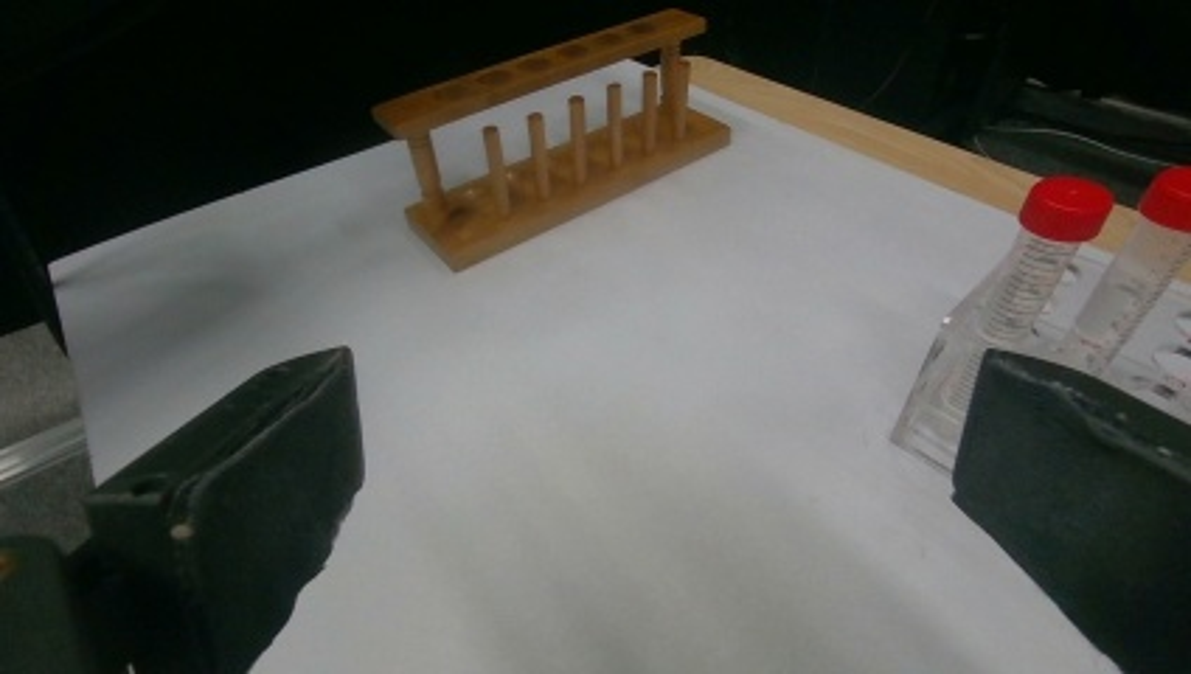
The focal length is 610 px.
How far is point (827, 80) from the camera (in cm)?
144.3
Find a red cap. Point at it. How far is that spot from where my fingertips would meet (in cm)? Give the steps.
Where the fingertips would meet: at (642, 371), depth ≈ 11.2 cm
Red cap: at (1068, 203), depth ≈ 17.6 cm
Ahead = object depth − fingertip depth = 17.6 − 11.2 = 6.4 cm
Right of the fingertips ≈ 12.9 cm
Down from the fingertips ≈ -4.5 cm
Total distance = √(ahead² + right² + down²) = √(6.4² + 12.9² + (-4.5)²) = 15.1 cm
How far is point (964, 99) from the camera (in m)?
1.481
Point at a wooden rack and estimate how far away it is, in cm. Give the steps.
Position in the image: (473, 217)
Opposite edges: (533, 54), (586, 209)
Size in pixels = √((586 − 533)² + (209 − 54)²) = 164 px
True size ≈ 10.2 cm
Distance = focal length × true size / size in pixels = 610 × 10.2 / 164 = 37.9 cm
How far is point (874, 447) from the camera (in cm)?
26.9
